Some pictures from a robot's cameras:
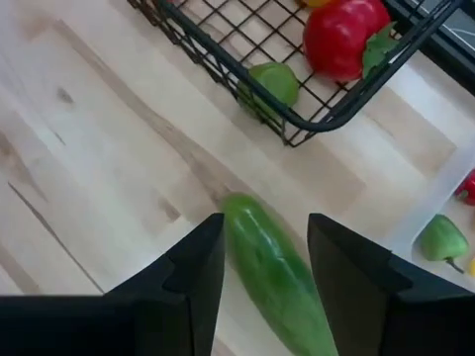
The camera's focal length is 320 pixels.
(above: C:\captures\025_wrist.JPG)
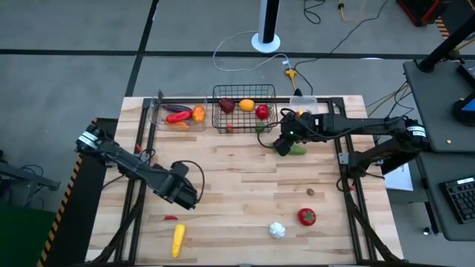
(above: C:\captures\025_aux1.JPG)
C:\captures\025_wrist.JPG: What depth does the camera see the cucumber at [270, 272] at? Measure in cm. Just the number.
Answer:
22.6
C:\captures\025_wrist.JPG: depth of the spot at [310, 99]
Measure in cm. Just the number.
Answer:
29.5
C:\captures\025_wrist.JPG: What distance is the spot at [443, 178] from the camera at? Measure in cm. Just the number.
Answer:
27.4
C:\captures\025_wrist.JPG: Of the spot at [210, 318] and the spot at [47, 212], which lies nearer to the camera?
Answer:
spot at [210, 318]
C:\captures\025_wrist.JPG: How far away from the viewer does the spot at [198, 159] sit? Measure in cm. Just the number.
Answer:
28.2
